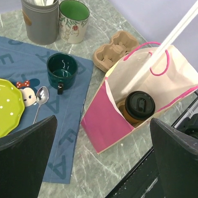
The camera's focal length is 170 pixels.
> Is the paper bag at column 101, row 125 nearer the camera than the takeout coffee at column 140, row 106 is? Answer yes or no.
Yes.
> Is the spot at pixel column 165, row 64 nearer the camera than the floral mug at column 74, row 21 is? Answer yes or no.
Yes.
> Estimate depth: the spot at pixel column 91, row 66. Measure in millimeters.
About 619 mm.
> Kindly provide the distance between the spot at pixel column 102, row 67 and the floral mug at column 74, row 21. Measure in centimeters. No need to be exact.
About 18 cm.
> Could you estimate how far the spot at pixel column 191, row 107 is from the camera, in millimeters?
About 666 mm.
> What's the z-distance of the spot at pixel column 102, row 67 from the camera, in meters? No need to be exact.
About 0.57 m.
